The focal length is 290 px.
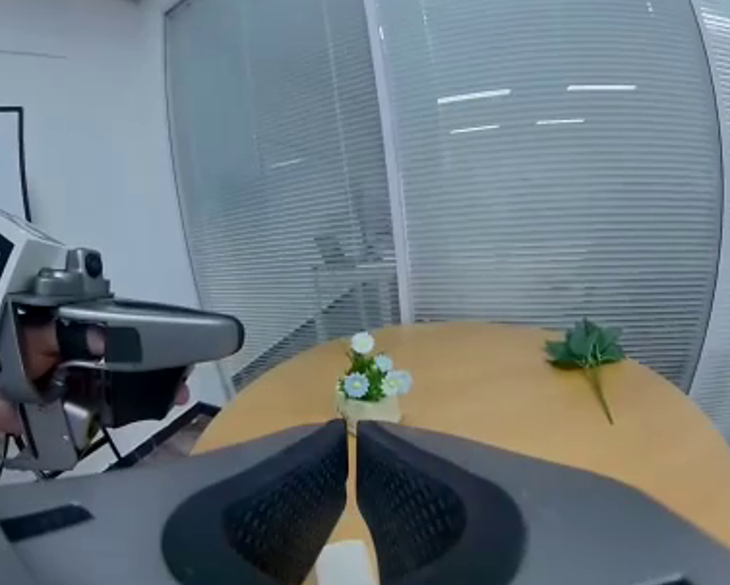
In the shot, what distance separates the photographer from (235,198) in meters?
1.24

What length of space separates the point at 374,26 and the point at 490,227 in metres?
0.82

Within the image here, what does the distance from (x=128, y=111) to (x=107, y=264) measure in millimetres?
860

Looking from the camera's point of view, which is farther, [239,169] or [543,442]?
[239,169]

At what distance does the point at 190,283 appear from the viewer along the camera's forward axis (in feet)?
5.02

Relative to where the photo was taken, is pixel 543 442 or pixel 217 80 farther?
pixel 217 80

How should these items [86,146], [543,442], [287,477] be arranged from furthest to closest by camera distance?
[86,146]
[543,442]
[287,477]

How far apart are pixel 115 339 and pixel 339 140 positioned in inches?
41.48

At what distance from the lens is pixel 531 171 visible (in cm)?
80.8

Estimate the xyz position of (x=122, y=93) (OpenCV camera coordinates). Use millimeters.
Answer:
(-1331, -1086, 1103)

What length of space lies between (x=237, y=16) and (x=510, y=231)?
1.51 metres

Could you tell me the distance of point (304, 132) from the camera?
103.3 centimetres

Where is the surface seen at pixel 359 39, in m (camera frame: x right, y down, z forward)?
(-0.009, -0.917, 0.850)

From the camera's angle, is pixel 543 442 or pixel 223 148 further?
pixel 223 148

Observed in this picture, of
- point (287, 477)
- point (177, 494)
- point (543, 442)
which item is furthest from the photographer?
point (543, 442)

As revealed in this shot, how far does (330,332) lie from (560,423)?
0.94 m

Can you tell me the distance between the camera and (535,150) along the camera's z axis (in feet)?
2.57

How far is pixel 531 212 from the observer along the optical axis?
84.5cm

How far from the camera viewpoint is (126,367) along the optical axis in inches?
5.04

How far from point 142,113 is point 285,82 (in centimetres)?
95.7

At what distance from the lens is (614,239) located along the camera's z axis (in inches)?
30.32

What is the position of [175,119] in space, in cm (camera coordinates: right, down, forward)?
(-102.2, -93.2, 124.2)

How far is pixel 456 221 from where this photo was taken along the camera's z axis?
0.94 metres
